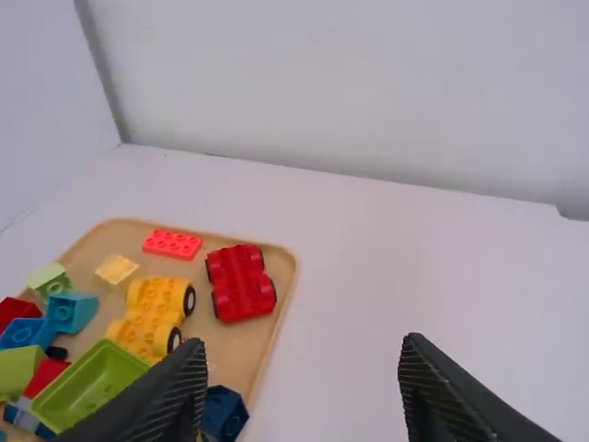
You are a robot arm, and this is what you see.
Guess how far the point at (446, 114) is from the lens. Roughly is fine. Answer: 50 centimeters.
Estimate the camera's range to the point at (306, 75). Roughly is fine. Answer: 52 centimeters.
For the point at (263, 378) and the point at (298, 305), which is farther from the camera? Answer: The point at (298, 305).
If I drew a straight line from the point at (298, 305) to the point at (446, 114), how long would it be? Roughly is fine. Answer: 34 centimeters.
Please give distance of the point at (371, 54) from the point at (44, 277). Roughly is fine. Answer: 47 centimeters.
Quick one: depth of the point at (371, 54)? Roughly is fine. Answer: 48 centimeters.
